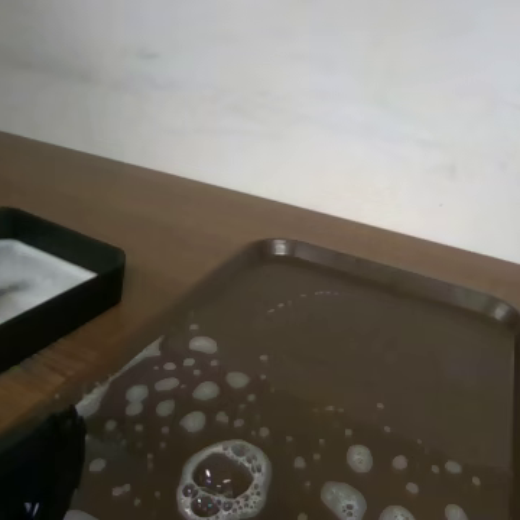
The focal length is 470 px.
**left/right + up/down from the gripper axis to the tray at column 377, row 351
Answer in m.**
right: 0.061, down: 0.169

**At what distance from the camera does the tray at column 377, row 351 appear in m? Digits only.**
0.403

